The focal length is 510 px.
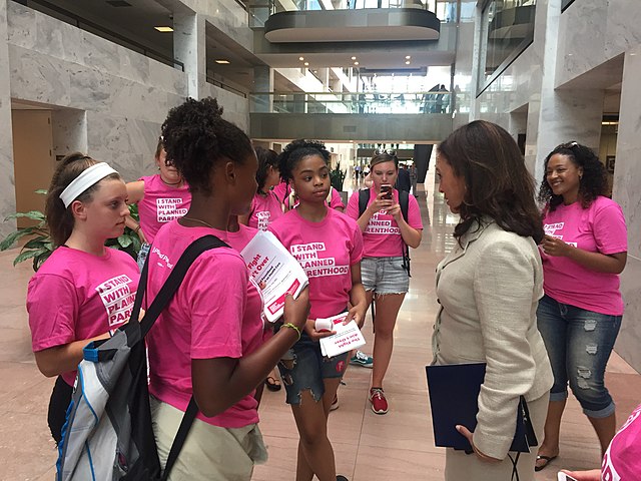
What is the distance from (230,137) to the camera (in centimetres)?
143

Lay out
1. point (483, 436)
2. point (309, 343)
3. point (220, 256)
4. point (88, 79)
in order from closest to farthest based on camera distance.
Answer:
point (220, 256) → point (483, 436) → point (309, 343) → point (88, 79)

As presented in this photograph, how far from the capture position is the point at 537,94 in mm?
7715

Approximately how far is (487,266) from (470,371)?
1.15ft

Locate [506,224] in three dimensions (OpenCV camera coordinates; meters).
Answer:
(0.57, -0.05, 1.57)

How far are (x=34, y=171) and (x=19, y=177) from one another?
20.0 inches

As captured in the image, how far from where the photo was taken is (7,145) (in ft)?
31.1

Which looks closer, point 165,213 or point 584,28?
point 165,213

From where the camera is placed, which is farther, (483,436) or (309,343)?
(309,343)

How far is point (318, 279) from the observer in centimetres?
265

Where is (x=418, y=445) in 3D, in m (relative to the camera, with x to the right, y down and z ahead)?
(0.64, 1.34, 3.34)

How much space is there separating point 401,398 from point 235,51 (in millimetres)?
21176

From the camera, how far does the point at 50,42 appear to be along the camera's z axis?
33.9 ft

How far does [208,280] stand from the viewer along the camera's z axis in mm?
1267

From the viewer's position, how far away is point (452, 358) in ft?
5.69

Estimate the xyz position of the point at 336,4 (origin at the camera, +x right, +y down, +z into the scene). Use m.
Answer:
(1.13, -17.23, 37.31)

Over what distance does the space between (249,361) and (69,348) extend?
0.81 meters

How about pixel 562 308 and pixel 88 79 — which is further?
pixel 88 79

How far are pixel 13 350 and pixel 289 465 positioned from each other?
3.29m

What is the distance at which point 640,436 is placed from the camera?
96cm

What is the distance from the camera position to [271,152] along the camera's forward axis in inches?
179

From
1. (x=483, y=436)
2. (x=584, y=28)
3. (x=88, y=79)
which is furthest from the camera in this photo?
(x=88, y=79)

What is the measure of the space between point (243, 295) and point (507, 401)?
85 cm
